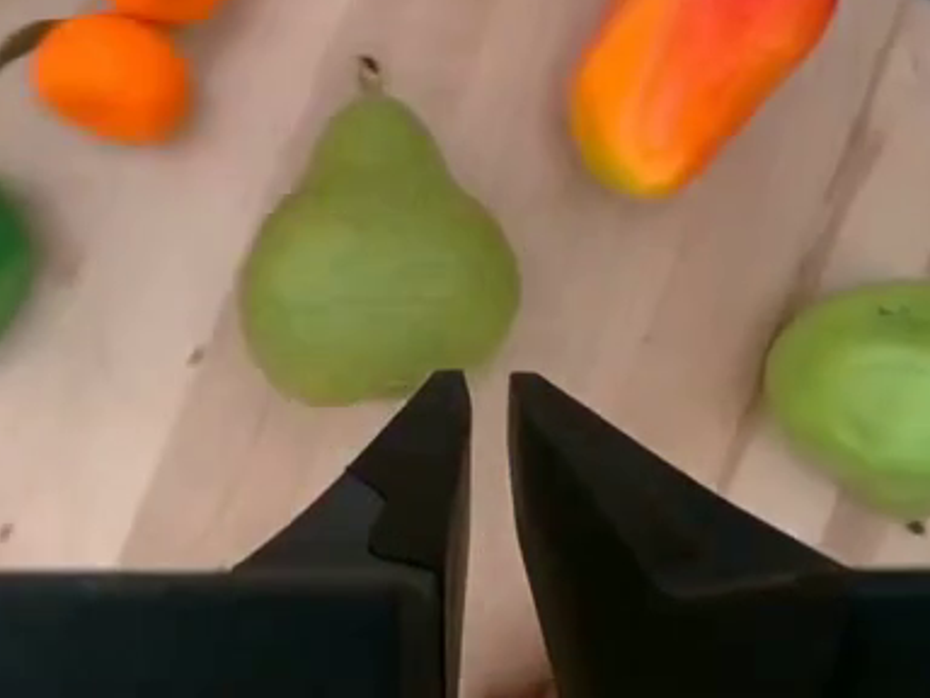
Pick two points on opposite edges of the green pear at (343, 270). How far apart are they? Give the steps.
Real span ≈ 7.1 cm
Edges: (248, 342), (458, 185)
Apparent span = sqrt((458 - 248)^2 + (342 - 185)^2) = 262 px
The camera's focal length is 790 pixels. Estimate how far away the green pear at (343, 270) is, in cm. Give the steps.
Depth = focal length * real span / apparent span = 790 * 7.1 / 262 = 21.4 cm
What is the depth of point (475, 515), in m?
0.274
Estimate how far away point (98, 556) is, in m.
0.259
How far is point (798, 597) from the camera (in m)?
0.037
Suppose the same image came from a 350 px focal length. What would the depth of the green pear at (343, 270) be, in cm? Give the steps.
Depth = focal length * real span / apparent span = 350 * 7.1 / 262 = 9.5 cm
